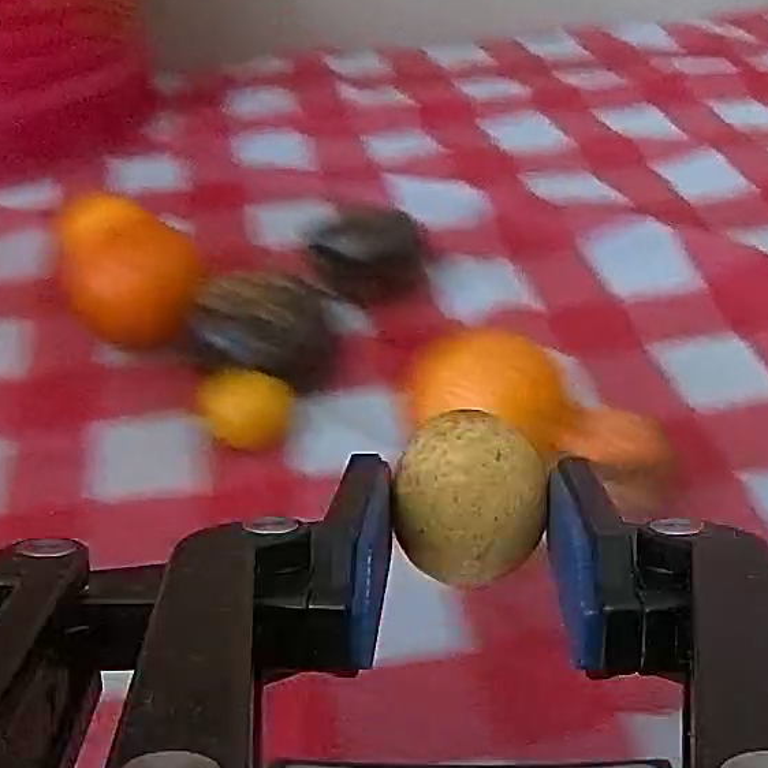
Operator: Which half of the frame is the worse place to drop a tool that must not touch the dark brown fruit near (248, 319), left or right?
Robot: left
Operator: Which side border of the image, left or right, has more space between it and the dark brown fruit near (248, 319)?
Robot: right
